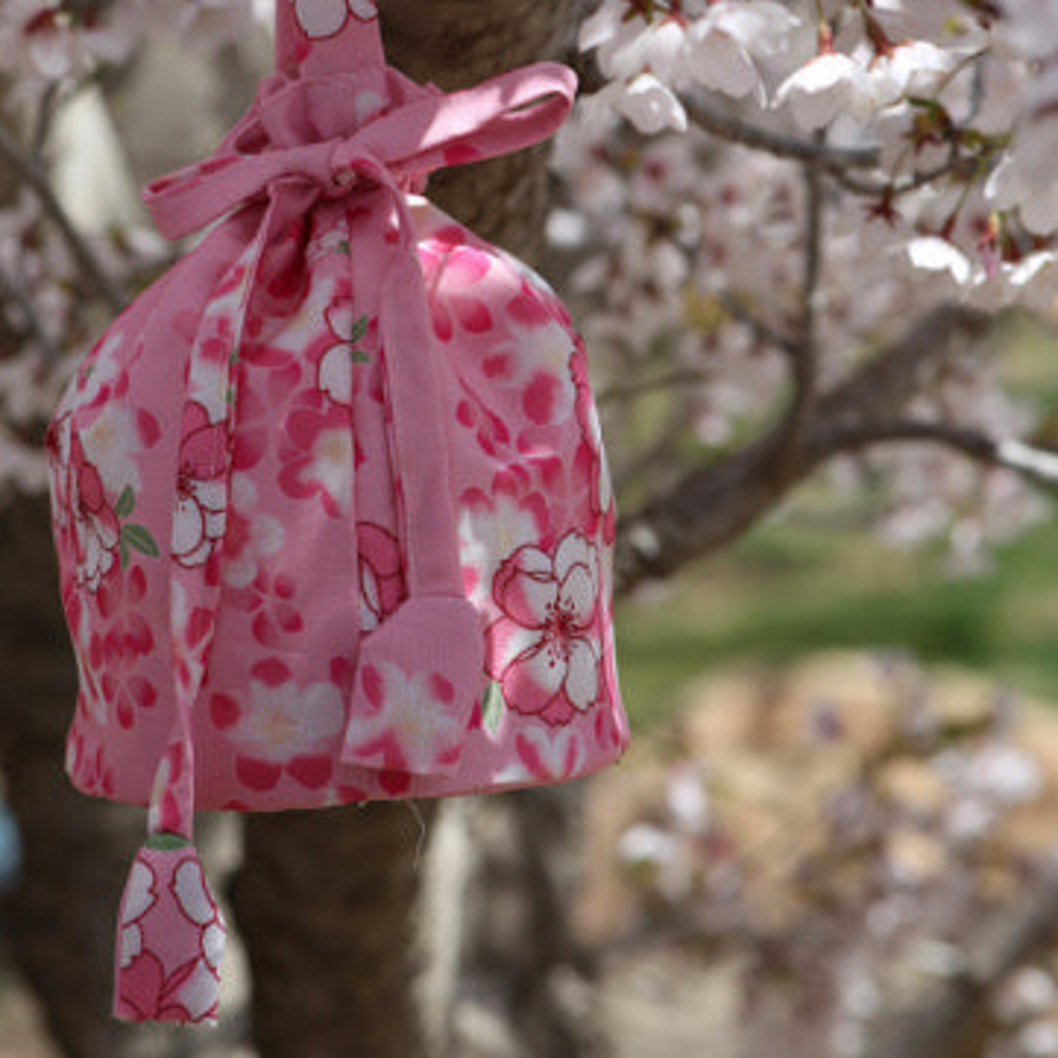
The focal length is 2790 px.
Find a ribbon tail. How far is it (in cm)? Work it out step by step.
Position in the image: (438, 605)
Edges: (391, 189), (420, 775)
Size in pixels = √((420 − 391)² + (775 − 189)²) = 587 px
Physical size ≈ 18.4 cm
Distance from the camera = focal length × physical size ÷ size in pixels = 2790 × 18.4 ÷ 587 = 87.5 cm
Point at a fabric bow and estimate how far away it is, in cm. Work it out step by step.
Position in the image: (397, 323)
Edges: (356, 77), (426, 769)
Size in pixels = √((426 − 356)² + (769 − 77)²) = 696 px
Physical size ≈ 22.8 cm
Distance from the camera = focal length × physical size ÷ size in pixels = 2790 × 22.8 ÷ 696 = 91.4 cm
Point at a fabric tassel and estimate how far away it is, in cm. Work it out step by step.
Position in the image: (168, 939)
Edges: (168, 839), (168, 1021)
Size in pixels = 1021 − 839 = 182 px
Physical size ≈ 5.6 cm
Distance from the camera = focal length × physical size ÷ size in pixels = 2790 × 5.6 ÷ 182 = 85.8 cm
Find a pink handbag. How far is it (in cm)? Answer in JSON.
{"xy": [329, 420], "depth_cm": 89.7}
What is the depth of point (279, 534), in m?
0.890
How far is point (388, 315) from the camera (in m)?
0.902
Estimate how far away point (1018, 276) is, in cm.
95.7
